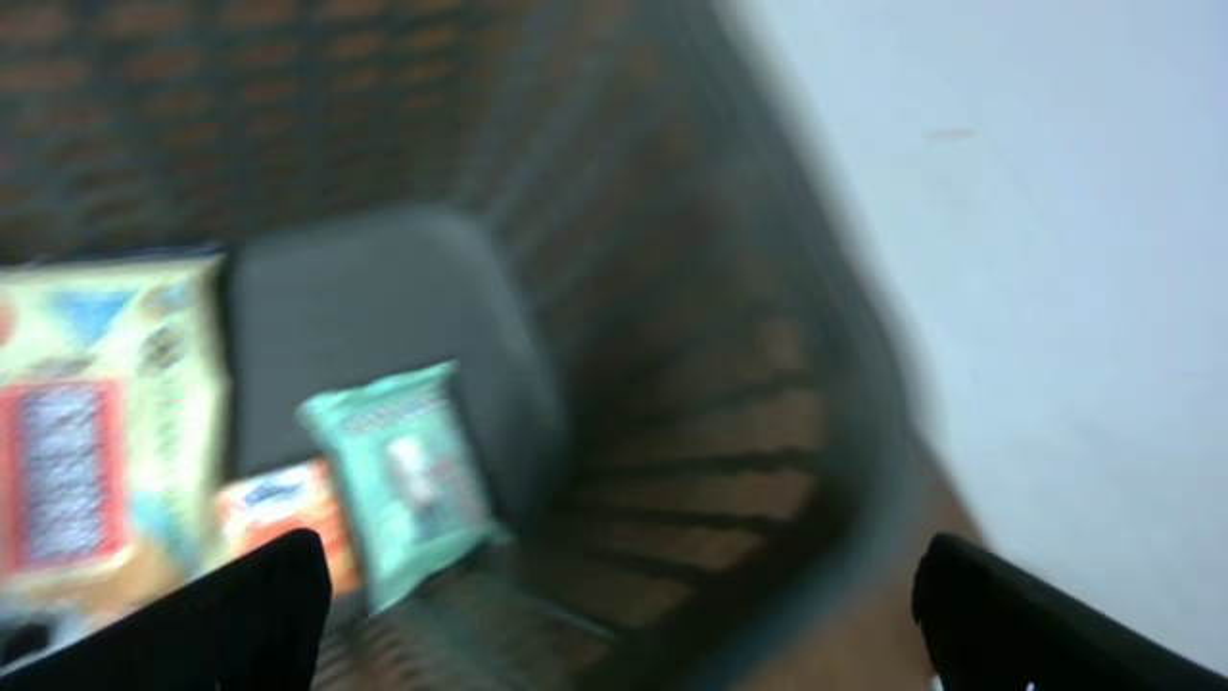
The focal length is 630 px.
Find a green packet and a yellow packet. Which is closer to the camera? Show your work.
Green packet: pixel (407, 480), depth ~ 36.4 cm
Yellow packet: pixel (106, 423), depth ~ 29.8 cm
Depths: 29.8 < 36.4
Closer: yellow packet
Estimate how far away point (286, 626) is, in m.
0.087
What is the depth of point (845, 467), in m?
0.245
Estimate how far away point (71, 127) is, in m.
0.240
